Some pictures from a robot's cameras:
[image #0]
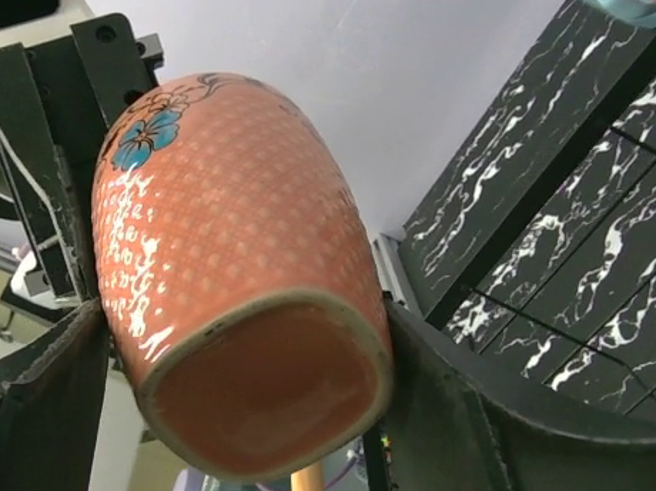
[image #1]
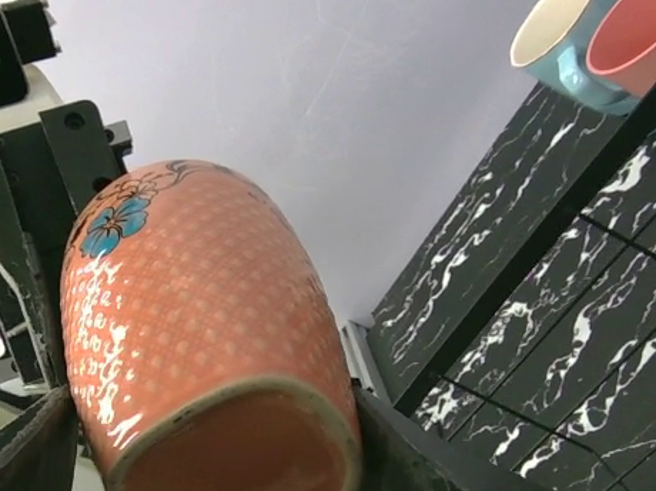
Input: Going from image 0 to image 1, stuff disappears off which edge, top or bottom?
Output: Bottom
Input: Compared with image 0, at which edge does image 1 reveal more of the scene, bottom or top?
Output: Top
